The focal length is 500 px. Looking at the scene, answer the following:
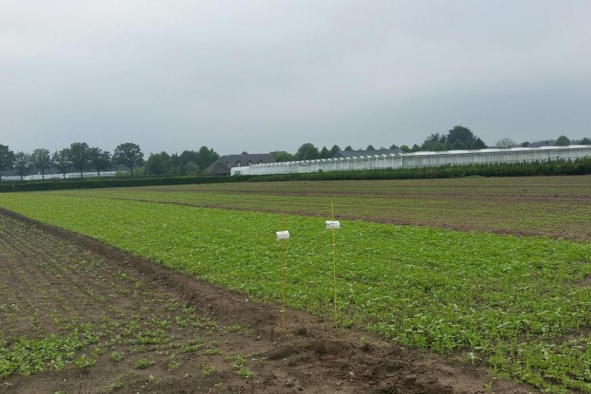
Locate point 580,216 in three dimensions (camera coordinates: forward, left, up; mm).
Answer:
(21672, -12400, -842)

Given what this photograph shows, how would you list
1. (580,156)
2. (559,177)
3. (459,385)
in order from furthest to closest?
(580,156)
(559,177)
(459,385)

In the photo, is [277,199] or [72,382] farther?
[277,199]

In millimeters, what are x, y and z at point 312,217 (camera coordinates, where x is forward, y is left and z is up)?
(25922, -887, -1067)

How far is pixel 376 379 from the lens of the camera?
661 centimetres

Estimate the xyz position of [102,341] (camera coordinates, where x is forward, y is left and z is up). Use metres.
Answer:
(8.77, 3.40, -2.54)

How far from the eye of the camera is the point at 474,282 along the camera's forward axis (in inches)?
431

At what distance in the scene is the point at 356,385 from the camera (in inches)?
255

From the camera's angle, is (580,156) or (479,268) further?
(580,156)

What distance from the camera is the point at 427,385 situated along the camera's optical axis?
6.28 meters

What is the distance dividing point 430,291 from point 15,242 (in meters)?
19.7

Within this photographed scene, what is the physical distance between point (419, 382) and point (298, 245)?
35.4ft

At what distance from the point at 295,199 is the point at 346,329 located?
35263mm

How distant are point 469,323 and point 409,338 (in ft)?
3.82

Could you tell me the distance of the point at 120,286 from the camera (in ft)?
42.8

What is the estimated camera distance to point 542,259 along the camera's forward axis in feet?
41.2

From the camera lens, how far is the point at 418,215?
84.4 ft

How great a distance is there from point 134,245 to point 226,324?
11108mm

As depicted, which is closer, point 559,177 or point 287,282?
point 287,282

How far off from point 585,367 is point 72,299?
1036 cm

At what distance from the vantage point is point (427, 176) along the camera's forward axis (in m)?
67.4

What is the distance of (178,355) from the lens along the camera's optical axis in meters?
7.91

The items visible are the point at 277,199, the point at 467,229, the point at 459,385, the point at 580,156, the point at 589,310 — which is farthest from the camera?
the point at 580,156
